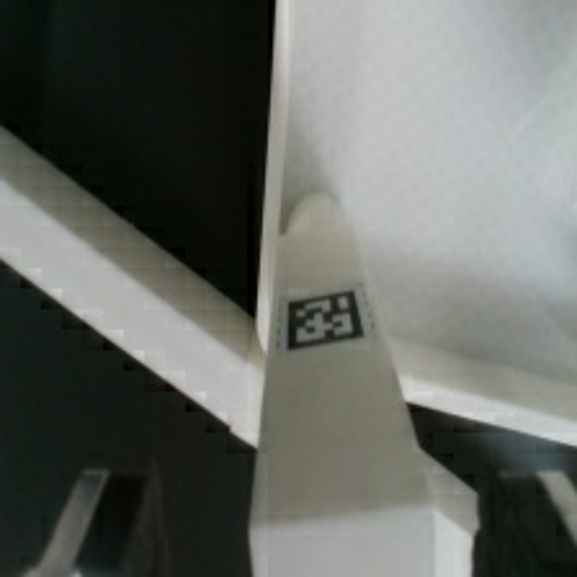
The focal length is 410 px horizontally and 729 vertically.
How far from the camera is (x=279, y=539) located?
2.67 inches

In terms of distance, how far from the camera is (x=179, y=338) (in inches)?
7.21

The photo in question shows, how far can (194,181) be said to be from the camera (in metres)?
0.195

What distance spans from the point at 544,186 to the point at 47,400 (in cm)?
25.8

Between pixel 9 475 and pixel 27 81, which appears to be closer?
pixel 27 81

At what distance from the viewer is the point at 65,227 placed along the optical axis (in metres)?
0.178

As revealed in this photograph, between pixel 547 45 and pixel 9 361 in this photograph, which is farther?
pixel 9 361

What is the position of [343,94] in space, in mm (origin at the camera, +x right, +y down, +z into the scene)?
(23, -48, 183)

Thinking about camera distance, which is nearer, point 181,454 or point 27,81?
point 27,81

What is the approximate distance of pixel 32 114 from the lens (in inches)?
7.59

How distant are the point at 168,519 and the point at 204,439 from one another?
0.038 meters

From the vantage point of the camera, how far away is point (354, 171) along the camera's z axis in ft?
0.622

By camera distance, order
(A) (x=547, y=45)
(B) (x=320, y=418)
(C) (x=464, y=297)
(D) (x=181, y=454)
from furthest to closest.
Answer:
(D) (x=181, y=454) → (C) (x=464, y=297) → (A) (x=547, y=45) → (B) (x=320, y=418)

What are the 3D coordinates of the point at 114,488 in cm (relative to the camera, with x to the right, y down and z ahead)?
(-3.4, 2.2, 7.7)

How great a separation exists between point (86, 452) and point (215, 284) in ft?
0.311

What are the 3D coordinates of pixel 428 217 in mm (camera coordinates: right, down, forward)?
(64, -18, 192)

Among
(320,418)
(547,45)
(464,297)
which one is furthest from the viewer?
(464,297)

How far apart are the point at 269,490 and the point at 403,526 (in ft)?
0.076

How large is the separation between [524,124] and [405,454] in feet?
0.485

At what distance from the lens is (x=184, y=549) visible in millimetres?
237

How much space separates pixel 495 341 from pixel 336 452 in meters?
0.155

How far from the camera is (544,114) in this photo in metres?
0.181

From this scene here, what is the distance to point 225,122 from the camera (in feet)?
0.620
